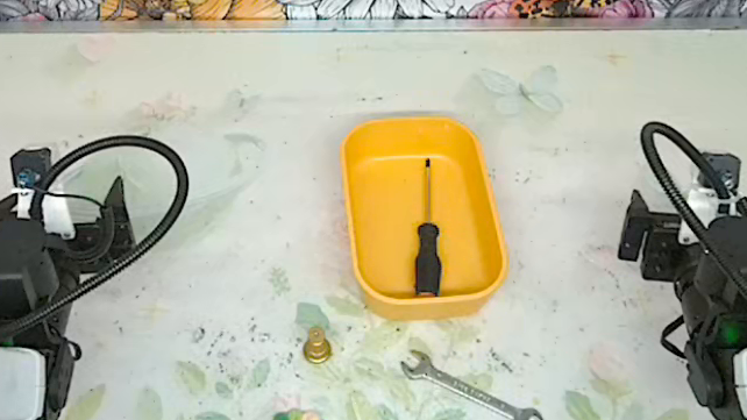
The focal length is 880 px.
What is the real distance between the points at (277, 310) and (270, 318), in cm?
1.2
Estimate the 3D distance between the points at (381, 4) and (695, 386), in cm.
68.4
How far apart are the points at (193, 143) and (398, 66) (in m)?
0.299
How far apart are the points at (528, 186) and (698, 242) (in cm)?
25.9
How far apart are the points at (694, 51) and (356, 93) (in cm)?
47.7
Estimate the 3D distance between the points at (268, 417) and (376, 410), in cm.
10.9
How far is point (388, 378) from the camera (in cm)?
91.5
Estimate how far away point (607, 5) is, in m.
1.272
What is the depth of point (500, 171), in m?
1.089
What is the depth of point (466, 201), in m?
1.059
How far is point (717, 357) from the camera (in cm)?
72.9
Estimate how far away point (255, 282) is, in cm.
98.9
